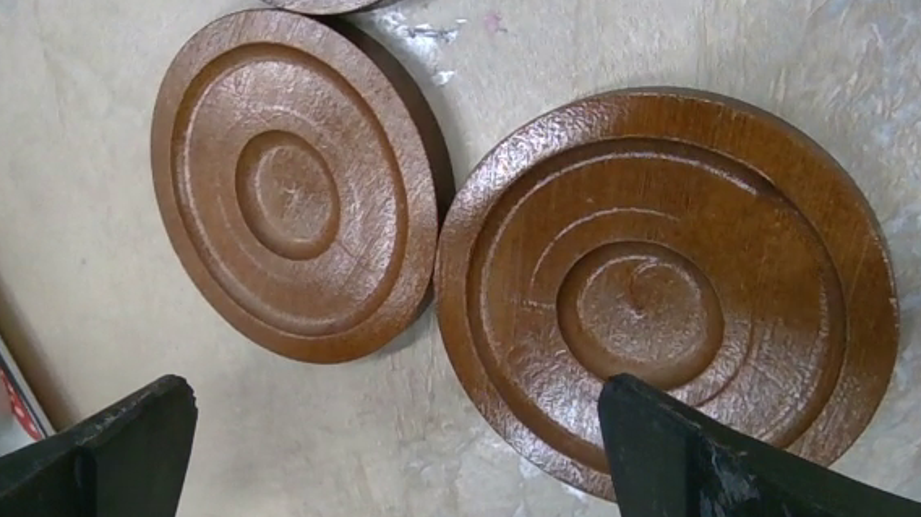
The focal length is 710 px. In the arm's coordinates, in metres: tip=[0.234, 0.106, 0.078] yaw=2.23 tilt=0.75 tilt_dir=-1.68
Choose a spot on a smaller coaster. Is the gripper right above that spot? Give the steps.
Smaller coaster: at (302, 174)
Going straight down, the gripper lands at: (510, 306)
Offset right in the picture ≈ -0.071 m
Offset up in the picture ≈ 0.028 m
Picture right, in the arm's axes = (cos(yaw), sin(yaw)) = (cos(2.23), sin(2.23)) = (-0.612, 0.790)
Picture up, in the arm's axes = (-sin(yaw), cos(yaw)) = (-0.790, -0.612)
Move = offset right × picture right + offset up × picture up = -0.071 × (-0.612, 0.790) + 0.028 × (-0.790, -0.612) = (0.021, -0.073) m
Target = tip + move = (0.234, 0.106) + (0.021, -0.073) = (0.255, 0.033) m
Distance to move = √(0.021² + (-0.073)²) = 0.076 m
Lined up (within 0.02 m)? 0.076 ≥ 0.02, so no
